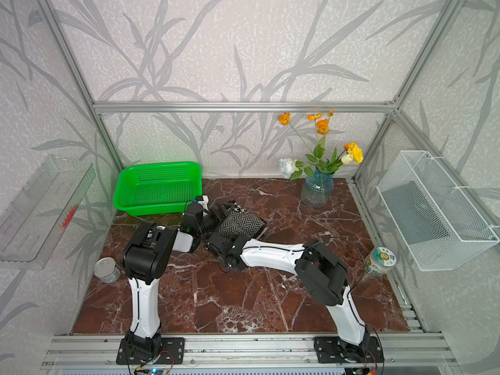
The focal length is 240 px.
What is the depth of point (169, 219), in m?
1.074
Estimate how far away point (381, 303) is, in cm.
84.8
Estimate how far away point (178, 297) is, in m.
0.859
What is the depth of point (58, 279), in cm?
80.2
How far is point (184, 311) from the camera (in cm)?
82.9
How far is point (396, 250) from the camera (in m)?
0.997
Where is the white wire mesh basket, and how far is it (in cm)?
(409, 188), 94.3 cm
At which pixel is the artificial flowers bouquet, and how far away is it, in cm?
(325, 158), 98.4 cm
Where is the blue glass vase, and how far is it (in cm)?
(316, 189), 103.2 cm
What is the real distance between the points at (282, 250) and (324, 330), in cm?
42.0
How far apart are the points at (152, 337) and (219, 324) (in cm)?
23.8
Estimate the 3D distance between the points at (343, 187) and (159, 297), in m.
0.977
